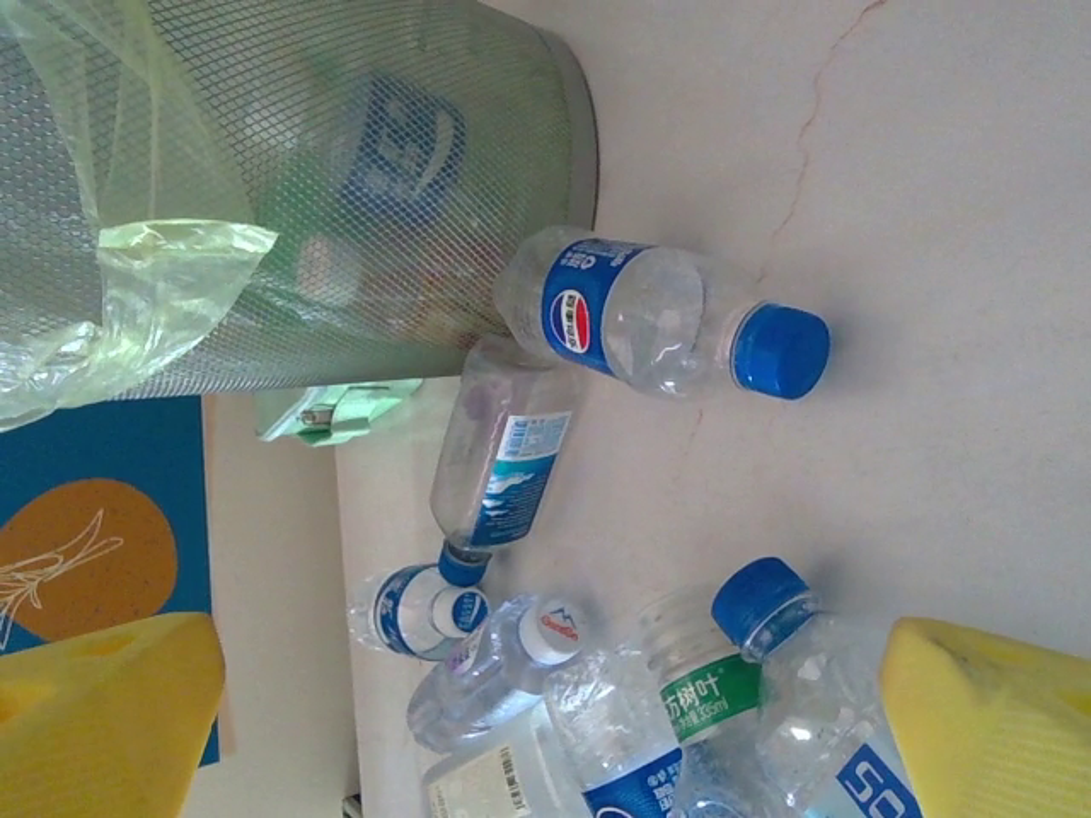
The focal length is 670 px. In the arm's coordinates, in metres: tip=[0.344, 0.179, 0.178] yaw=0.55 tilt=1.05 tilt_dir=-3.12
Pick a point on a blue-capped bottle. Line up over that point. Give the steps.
Blue-capped bottle: at (648, 316)
Spot straight below the gripper: (1046, 530)
Offset right in the picture ≈ -0.102 m
Offset up in the picture ≈ 0.066 m
Picture right, in the arm's axes = (cos(yaw), sin(yaw)) = (cos(0.55), sin(0.55)) = (0.853, 0.523)
Picture up, in the arm's axes = (-sin(yaw), cos(yaw)) = (-0.523, 0.853)
Move = offset right × picture right + offset up × picture up = -0.102 × (0.853, 0.523) + 0.066 × (-0.523, 0.853) = (-0.122, 0.003) m
Goal = tip + move = (0.344, 0.179) + (-0.122, 0.003) = (0.222, 0.182) m
Distance to move = √((-0.122)² + 0.003²) = 0.122 m
Lined up before moving (within 0.02 m)? 0.122 ≥ 0.02, so no
